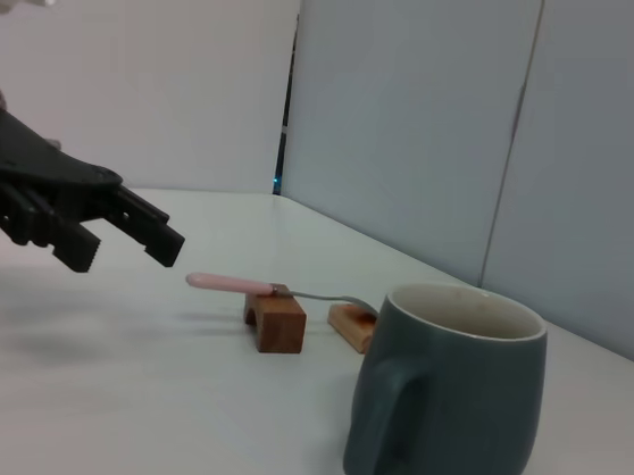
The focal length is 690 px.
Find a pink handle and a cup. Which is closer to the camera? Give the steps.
Pink handle: pixel (203, 281), depth ~ 45.4 cm
Cup: pixel (445, 409), depth ~ 30.4 cm
Comparison: 30.4 < 45.4
Closer to the camera: cup
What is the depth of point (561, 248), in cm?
61.6
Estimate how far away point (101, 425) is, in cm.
33.7
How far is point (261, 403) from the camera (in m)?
0.386
